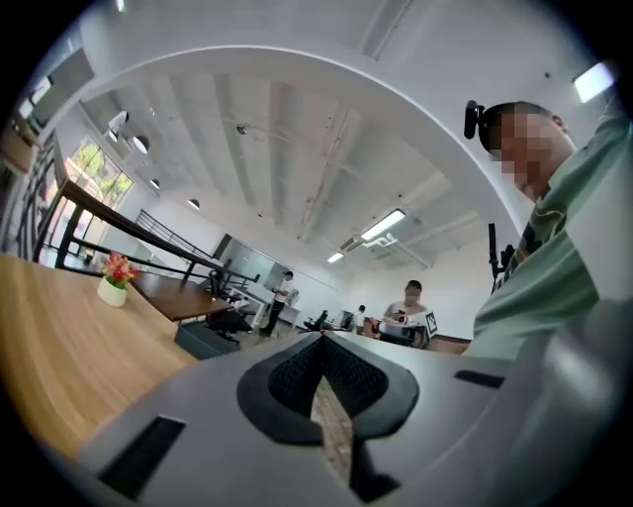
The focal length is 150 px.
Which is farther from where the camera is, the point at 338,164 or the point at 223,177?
the point at 223,177

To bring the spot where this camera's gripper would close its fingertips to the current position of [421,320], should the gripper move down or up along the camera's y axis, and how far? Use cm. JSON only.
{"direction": "down", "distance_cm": 10.8}

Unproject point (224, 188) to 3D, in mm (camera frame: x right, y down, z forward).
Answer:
(-4034, -2897, 5359)

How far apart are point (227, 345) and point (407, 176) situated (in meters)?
2.955

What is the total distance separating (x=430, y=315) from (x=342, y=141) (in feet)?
8.605

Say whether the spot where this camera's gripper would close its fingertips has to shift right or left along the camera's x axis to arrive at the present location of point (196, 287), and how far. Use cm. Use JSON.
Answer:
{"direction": "left", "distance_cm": 141.7}

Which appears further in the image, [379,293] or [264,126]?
[379,293]

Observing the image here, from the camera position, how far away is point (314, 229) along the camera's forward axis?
523.6 centimetres

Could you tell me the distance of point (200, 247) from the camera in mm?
5243

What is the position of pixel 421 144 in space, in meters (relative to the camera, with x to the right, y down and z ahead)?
(0.597, -0.660, 0.644)

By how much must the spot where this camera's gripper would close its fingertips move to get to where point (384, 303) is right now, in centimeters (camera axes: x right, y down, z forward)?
(176.9, 122.4, 370.4)

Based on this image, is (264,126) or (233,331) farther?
(264,126)

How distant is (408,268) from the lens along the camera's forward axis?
3.502 meters

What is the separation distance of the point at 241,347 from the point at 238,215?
17.974ft

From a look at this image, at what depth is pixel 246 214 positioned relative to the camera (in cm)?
598.8

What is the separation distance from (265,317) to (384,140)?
4697mm

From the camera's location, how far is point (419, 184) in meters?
2.051

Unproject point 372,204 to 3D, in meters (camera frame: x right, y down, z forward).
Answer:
(1.125, -1.119, 2.977)

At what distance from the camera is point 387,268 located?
14.541 feet

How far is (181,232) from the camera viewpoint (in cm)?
504.8

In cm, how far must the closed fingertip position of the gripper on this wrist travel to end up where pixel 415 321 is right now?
35.0

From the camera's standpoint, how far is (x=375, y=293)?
14.515ft

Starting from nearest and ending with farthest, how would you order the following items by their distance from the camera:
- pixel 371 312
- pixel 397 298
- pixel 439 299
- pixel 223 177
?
pixel 439 299 → pixel 397 298 → pixel 371 312 → pixel 223 177

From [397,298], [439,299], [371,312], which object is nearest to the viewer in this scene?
[439,299]

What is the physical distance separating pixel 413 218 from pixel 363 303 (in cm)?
324.2

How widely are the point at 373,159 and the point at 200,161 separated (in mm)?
5918

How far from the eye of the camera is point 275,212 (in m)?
5.529
